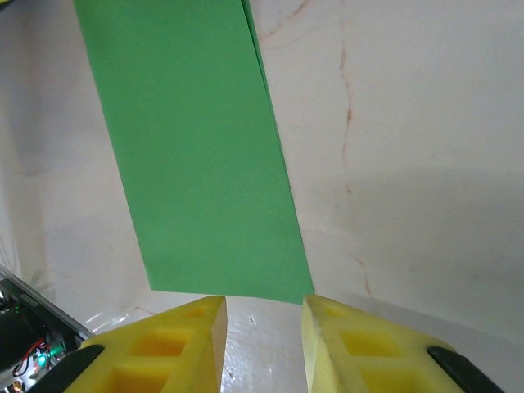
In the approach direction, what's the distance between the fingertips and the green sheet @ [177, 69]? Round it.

7 centimetres.

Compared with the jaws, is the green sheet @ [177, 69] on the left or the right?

Left.

